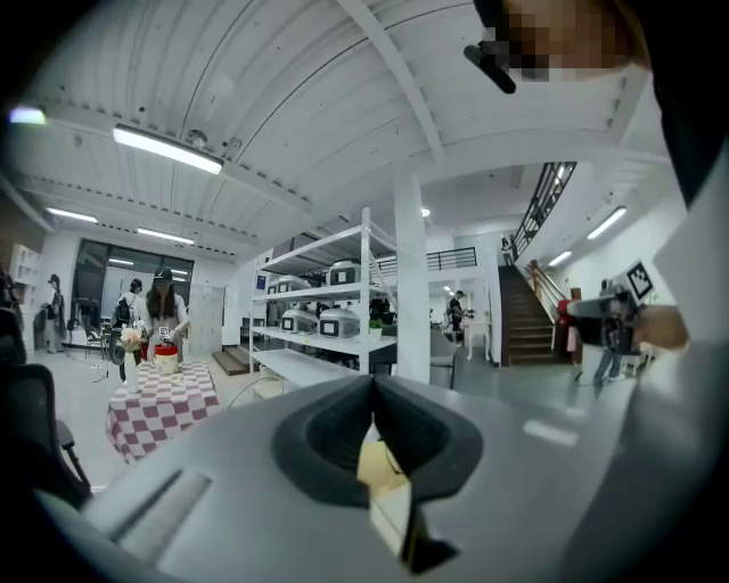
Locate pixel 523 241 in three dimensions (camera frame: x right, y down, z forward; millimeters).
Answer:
(5054, -1607, 4397)

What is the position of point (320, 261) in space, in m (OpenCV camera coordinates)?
(-0.568, -0.349, 1.965)

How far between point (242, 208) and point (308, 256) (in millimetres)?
1826

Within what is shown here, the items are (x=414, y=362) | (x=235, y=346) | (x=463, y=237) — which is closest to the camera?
(x=414, y=362)

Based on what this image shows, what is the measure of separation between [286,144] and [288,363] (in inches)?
95.81

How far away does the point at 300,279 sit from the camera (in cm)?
197.4

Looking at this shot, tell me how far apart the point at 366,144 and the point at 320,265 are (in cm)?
148.8

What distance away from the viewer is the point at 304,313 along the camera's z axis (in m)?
1.79

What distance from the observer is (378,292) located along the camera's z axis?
1.39 m

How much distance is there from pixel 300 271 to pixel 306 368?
4.392 feet

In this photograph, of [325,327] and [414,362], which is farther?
[325,327]

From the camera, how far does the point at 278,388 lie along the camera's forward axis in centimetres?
196.3

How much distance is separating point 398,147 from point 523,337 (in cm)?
383.5

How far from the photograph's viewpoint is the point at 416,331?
1374mm

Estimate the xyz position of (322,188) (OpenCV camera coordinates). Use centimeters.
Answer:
(-62.9, -140.4, 210.5)

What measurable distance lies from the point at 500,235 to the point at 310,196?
25.365 feet

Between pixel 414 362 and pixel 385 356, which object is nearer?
pixel 414 362

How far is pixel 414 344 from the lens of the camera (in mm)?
1358

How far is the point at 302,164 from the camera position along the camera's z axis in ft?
5.40

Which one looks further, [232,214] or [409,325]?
[232,214]

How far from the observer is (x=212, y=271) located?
139.37 inches

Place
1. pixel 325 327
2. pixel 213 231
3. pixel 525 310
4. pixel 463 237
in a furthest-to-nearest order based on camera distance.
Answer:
1. pixel 463 237
2. pixel 525 310
3. pixel 213 231
4. pixel 325 327

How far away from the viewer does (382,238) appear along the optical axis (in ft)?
4.73
